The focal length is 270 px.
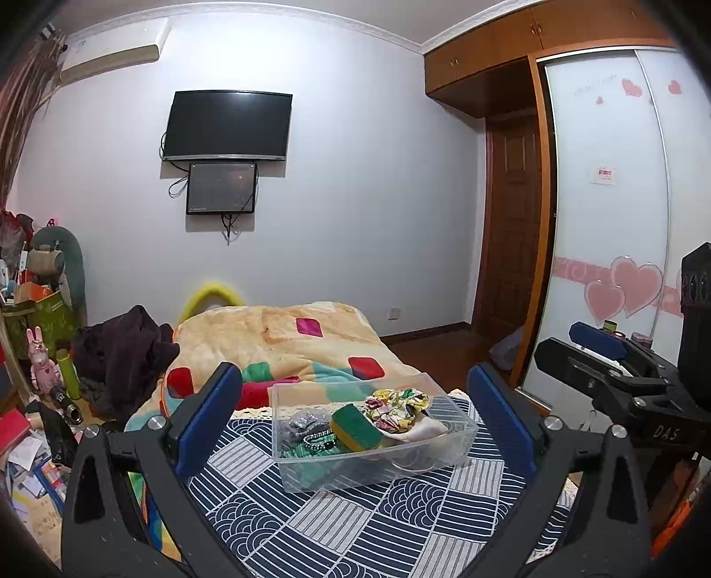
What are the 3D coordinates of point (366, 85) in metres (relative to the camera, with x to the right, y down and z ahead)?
(0.073, -1.410, 1.524)

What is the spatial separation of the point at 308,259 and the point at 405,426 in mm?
1459

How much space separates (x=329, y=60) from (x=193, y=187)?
1219 mm

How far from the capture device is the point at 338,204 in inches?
65.53

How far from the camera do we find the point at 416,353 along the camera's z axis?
2.001m

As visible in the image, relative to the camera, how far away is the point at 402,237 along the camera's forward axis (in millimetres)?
1936

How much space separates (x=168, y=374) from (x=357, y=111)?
70.20 inches

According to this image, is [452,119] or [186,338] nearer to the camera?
[186,338]

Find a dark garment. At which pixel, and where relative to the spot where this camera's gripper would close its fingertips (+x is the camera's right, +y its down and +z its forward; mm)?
(129, 351), offset (-611, 138, 401)

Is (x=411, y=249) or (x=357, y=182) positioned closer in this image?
(x=357, y=182)

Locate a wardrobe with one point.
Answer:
(609, 214)

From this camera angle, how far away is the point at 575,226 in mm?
974

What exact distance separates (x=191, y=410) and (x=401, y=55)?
7.989 ft

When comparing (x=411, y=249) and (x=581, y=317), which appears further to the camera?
(x=411, y=249)

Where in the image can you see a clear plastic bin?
(445, 449)

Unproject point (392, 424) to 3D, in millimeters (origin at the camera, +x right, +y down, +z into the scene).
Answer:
(43, 165, 298)

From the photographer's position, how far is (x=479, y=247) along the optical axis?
224.5 centimetres

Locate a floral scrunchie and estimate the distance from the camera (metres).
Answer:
[396,407], 0.317 metres

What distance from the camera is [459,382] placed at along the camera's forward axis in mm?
1620

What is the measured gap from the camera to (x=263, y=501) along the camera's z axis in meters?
0.232

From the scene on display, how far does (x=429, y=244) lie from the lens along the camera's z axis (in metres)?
2.064
